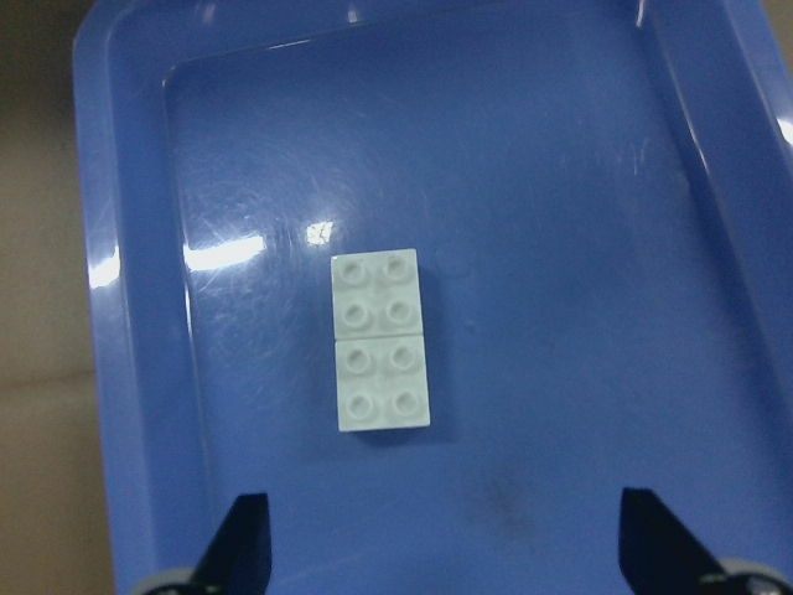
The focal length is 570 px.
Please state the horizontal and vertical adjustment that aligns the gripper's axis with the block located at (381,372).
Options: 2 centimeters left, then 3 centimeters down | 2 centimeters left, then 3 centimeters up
2 centimeters left, then 3 centimeters up
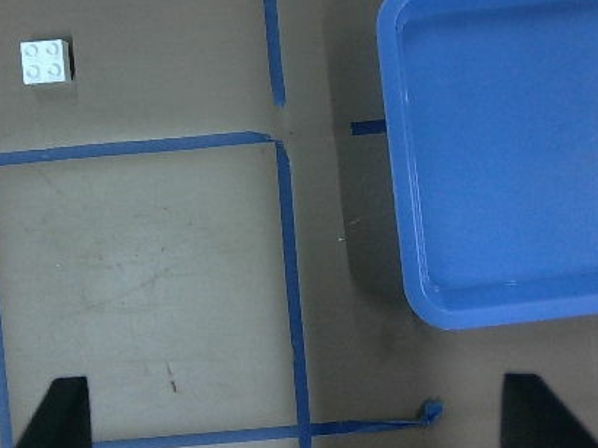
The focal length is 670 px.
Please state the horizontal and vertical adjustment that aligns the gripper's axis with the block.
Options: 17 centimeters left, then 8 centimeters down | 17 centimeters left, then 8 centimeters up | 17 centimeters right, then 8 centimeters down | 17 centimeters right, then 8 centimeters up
17 centimeters left, then 8 centimeters up
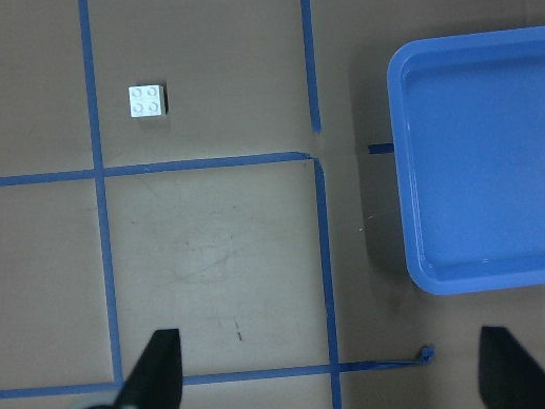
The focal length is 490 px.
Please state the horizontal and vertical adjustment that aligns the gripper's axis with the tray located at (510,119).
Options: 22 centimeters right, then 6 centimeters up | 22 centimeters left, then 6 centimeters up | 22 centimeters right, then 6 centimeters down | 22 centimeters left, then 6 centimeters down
22 centimeters right, then 6 centimeters up
